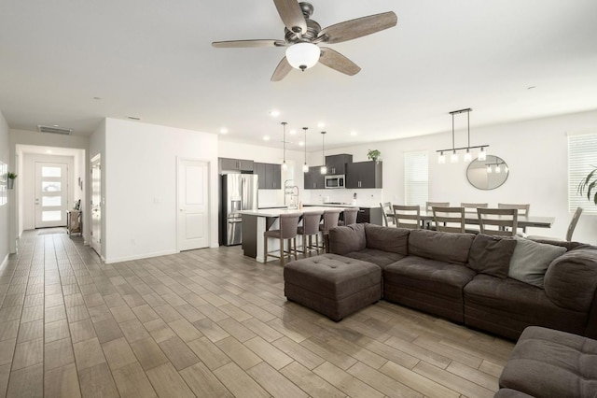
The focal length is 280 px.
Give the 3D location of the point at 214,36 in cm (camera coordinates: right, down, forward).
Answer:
(-74, -141, 241)

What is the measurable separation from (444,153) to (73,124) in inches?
312

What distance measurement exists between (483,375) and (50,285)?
519 centimetres

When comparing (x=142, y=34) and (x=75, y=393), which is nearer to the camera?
(x=75, y=393)

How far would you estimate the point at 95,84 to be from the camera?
344 centimetres

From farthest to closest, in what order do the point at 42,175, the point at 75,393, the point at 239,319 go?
the point at 42,175
the point at 239,319
the point at 75,393

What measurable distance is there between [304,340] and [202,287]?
1.90m

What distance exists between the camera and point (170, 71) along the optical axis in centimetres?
308

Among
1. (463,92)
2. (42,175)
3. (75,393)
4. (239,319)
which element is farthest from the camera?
(42,175)

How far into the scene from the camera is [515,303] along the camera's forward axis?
7.58 ft

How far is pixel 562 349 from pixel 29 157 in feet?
44.7

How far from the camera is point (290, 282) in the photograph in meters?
3.22

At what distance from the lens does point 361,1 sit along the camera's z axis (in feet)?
6.47

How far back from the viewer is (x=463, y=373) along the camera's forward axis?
6.46ft

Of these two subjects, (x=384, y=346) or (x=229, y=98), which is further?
(x=229, y=98)

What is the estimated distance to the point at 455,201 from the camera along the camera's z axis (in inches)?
246

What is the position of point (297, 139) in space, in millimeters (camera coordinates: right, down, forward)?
(-36, -1533, 7137)

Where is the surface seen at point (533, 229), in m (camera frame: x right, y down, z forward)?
(4.54, 0.59, 5.34)

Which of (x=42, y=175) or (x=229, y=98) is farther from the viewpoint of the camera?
(x=42, y=175)

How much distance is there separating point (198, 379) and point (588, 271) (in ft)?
9.65

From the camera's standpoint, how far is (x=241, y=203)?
680cm

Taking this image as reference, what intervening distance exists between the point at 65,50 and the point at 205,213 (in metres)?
4.13

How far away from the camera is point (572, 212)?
4.91 meters
